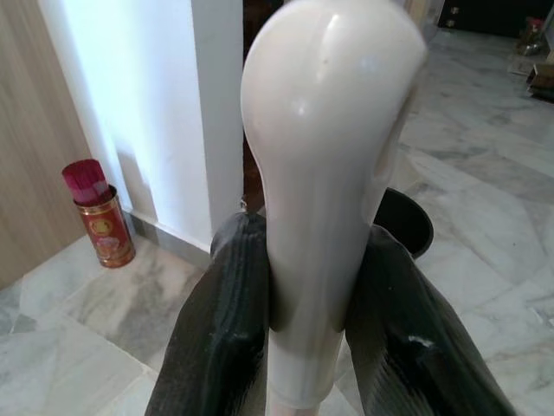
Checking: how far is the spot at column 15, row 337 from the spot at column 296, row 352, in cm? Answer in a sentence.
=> Taking depth into account, the spot at column 15, row 337 and the spot at column 296, row 352 are 107.0 centimeters apart.
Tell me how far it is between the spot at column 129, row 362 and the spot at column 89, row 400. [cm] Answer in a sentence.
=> A straight line from the spot at column 129, row 362 to the spot at column 89, row 400 would be 10.5 centimeters long.
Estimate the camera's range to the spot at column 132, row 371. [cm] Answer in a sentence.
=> The distance from the camera to the spot at column 132, row 371 is 82.7 centimeters.
